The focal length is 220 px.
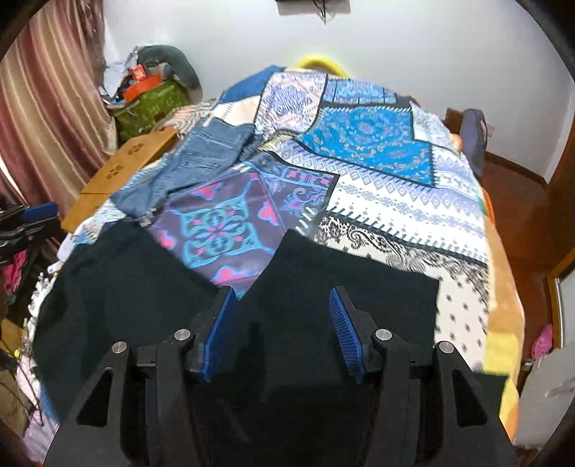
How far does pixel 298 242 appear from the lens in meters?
0.235

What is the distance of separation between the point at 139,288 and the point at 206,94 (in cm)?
172.3

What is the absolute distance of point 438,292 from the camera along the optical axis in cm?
18.4

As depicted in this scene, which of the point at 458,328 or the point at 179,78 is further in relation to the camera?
the point at 179,78

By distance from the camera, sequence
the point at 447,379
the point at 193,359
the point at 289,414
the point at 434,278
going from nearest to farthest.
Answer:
the point at 447,379, the point at 193,359, the point at 289,414, the point at 434,278

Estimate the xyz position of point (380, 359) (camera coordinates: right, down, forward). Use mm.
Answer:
(35, 42, 64)

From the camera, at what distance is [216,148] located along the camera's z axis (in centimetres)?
45.1

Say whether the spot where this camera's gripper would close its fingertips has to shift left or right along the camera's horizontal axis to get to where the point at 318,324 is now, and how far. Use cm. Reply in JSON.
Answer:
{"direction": "right", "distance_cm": 3.0}

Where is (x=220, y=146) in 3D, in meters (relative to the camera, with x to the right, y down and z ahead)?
(-0.134, -0.206, 0.450)

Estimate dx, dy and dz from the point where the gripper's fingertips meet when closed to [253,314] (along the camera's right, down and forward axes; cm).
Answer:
(-2.5, 2.7, 5.2)

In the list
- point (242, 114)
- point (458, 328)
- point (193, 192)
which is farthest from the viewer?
point (242, 114)

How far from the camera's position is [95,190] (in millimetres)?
565

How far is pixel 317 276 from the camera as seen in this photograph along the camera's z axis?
20.9 centimetres

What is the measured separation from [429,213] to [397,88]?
4.207 ft

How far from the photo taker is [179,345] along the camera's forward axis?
67mm

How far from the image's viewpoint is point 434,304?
17.8 centimetres

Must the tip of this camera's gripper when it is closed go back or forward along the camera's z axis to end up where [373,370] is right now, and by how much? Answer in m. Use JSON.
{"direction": "back", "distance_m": 0.069}

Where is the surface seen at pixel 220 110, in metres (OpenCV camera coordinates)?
(-0.179, -0.382, 0.563)

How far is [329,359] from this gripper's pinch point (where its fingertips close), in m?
0.068

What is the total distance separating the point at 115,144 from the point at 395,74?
197.5 cm

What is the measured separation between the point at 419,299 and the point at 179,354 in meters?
0.211

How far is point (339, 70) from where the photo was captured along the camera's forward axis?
102.2cm

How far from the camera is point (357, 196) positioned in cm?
25.8

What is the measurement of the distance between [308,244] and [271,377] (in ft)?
0.456

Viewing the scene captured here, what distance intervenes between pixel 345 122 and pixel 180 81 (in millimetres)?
1501

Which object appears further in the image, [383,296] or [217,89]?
[217,89]
